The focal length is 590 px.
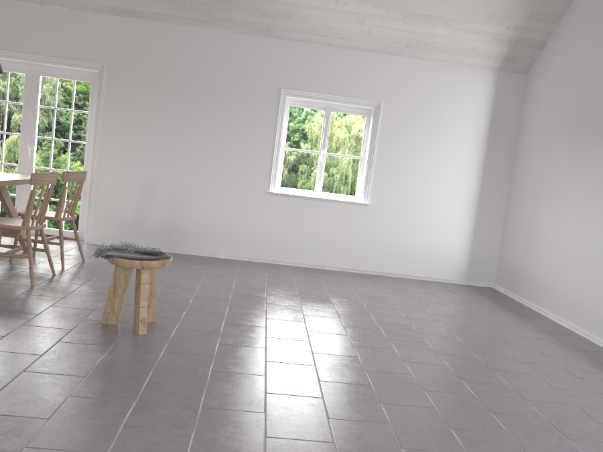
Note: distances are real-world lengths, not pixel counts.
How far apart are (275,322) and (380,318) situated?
1027 mm

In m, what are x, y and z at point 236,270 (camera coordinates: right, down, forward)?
(-0.71, 0.48, 6.46)

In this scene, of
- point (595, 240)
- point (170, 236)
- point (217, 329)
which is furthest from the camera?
point (170, 236)

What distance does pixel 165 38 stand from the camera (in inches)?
270

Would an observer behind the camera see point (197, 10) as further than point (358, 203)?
No

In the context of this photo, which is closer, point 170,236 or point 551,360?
point 551,360

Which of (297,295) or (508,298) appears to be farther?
(508,298)

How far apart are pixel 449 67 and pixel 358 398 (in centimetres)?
504

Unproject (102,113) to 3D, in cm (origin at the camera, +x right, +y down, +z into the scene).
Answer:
(-230, -130, 690)

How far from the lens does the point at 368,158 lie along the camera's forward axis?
7162 mm

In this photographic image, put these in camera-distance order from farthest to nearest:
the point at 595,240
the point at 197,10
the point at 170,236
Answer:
the point at 170,236 → the point at 197,10 → the point at 595,240

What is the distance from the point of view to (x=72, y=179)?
5.50 meters

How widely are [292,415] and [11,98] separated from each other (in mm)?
5888

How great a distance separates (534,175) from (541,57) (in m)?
1.39

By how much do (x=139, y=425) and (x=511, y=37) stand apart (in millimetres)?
5935

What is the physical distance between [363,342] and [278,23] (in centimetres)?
406

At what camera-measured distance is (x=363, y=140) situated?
7.30 m

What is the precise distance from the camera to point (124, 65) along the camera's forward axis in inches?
270

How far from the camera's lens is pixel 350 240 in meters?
7.22

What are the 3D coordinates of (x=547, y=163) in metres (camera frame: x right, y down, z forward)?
(2.65, -0.68, 6.36)

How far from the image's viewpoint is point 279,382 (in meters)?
3.25

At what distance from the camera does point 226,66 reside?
22.7 ft

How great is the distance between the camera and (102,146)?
22.8ft
